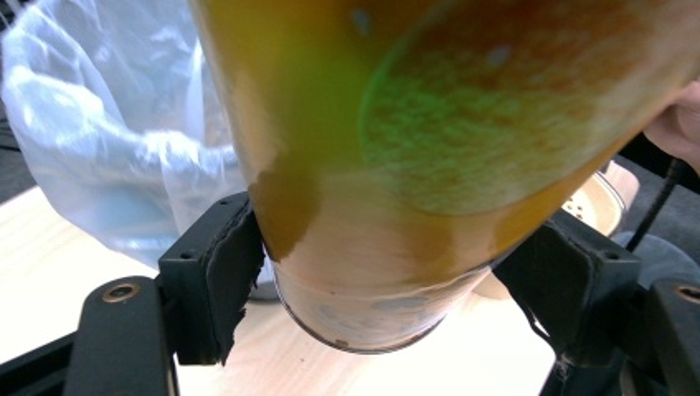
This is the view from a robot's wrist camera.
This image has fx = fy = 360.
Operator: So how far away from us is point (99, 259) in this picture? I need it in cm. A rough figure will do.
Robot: 41 cm
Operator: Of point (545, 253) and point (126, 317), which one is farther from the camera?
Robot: Point (545, 253)
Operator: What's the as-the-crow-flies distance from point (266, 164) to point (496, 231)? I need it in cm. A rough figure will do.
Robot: 4 cm
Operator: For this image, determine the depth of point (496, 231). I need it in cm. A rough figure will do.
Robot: 6 cm
